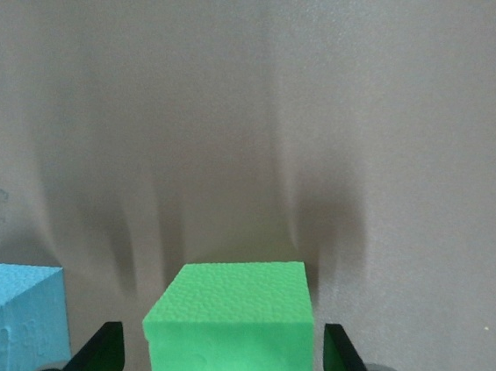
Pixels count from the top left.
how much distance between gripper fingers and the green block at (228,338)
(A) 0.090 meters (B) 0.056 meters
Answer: B
